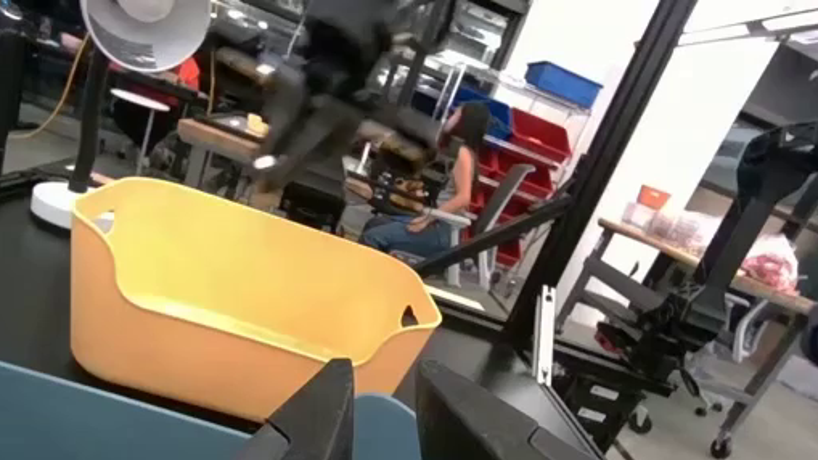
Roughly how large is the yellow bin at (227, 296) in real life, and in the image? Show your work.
Physical span ≈ 26.3 cm
Edges: (73, 263), (414, 356)
Span in the image = √((414 - 73)² + (356 - 263)²) = 353 px
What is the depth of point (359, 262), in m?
0.558
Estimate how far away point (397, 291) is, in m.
0.534
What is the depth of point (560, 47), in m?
3.932
